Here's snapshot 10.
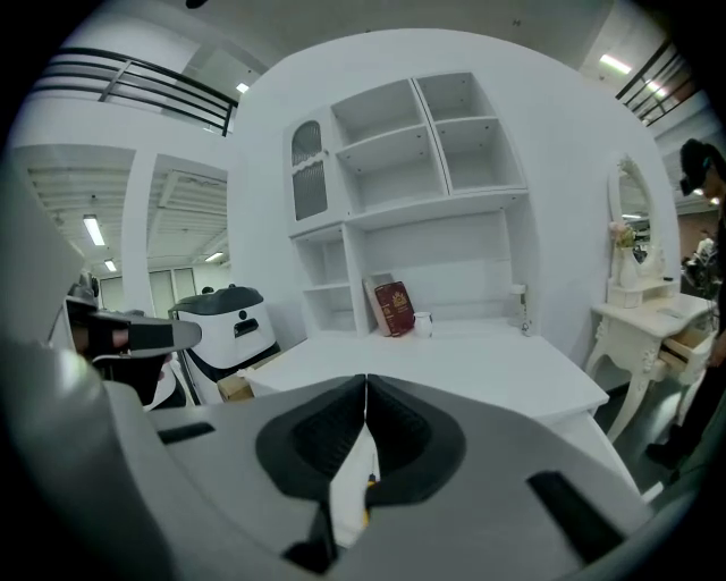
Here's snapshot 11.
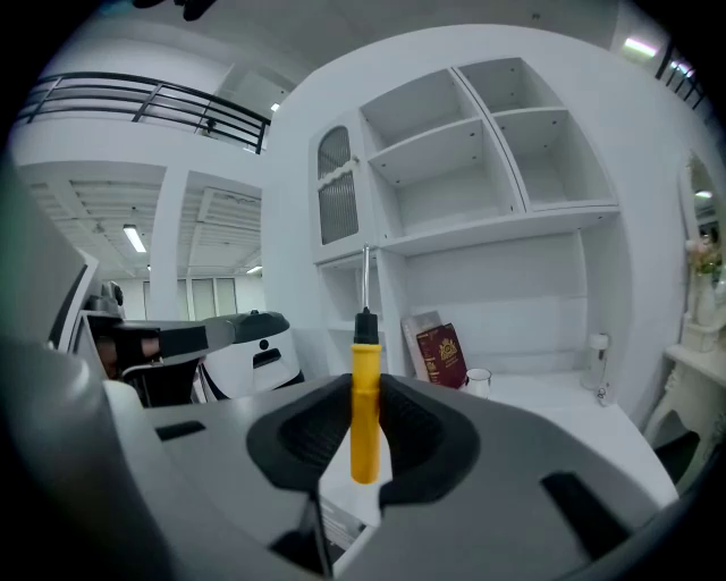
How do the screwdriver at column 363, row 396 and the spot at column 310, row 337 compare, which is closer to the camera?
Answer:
the screwdriver at column 363, row 396
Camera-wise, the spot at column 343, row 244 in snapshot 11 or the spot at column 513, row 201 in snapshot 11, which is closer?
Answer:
the spot at column 513, row 201 in snapshot 11
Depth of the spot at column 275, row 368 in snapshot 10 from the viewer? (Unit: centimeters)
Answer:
55.8 cm
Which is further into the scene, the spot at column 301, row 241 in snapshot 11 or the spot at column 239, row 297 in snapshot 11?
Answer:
the spot at column 239, row 297 in snapshot 11
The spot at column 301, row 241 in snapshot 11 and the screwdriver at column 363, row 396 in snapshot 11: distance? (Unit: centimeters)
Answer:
123.4 cm
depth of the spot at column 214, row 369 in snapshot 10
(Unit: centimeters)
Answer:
67.9 cm
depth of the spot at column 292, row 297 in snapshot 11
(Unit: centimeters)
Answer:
127.6 cm
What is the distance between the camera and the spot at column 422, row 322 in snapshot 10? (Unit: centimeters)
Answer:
64.6 cm
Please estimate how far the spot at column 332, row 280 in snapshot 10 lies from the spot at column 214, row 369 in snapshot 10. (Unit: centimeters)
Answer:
82.9 cm
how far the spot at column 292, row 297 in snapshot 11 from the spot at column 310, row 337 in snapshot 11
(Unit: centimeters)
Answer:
34.7 cm
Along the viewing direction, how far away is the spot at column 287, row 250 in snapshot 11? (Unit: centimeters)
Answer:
128.4 cm
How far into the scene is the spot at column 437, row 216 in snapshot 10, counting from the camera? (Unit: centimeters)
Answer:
72.4 cm
